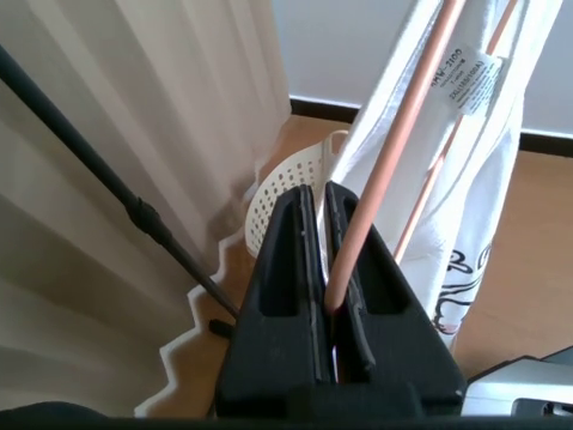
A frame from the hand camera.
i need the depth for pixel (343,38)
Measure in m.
1.315m.
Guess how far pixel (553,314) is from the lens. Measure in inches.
43.6in.
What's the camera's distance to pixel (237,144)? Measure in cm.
130.0cm.
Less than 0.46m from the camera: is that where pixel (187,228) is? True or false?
False.
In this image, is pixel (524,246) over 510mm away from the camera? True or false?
True.
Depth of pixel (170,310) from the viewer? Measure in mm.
1134mm.
